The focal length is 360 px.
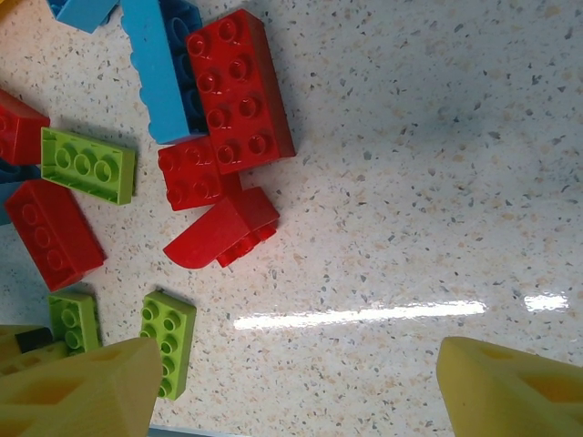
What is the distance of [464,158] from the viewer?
0.475 feet

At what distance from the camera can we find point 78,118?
21.6 centimetres

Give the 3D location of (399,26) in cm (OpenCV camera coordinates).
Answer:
(4.3, -8.0, 14.4)

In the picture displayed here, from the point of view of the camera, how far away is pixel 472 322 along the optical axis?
15.7 centimetres

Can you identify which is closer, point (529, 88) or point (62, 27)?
point (529, 88)

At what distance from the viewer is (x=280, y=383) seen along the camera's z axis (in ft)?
0.66

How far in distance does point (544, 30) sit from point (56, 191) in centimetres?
26.1

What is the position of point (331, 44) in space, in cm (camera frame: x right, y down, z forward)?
(1.7, -7.8, 15.5)

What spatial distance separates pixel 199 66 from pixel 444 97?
0.11m

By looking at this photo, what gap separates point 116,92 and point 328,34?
0.413 feet

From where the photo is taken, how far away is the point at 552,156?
0.13 m

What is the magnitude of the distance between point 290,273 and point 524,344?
0.11 metres

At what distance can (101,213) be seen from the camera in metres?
0.23

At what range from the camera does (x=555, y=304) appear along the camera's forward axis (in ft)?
0.47

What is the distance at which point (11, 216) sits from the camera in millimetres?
220

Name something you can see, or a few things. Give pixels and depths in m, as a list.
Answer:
- red legos (239, 86): 0.154 m

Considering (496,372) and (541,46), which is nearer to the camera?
(496,372)

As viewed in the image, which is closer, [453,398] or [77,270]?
[453,398]
